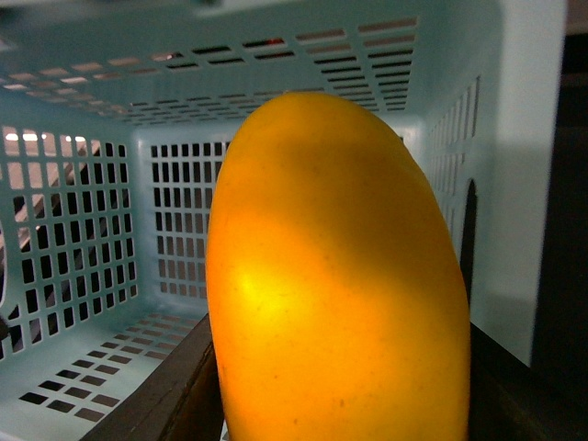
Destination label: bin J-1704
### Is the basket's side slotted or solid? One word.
Slotted

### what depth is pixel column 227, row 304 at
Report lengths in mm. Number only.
67

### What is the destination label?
Bin J-1704

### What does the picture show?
A smooth, rounded orange-yellow object is close to the camera in front of a pale plastic basket with slotted sides.

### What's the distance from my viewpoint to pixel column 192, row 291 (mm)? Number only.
407

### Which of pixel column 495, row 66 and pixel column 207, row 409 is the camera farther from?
pixel column 495, row 66

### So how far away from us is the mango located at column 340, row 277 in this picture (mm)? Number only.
62

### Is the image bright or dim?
The image is fairly dim, with dark shadows around the edges.

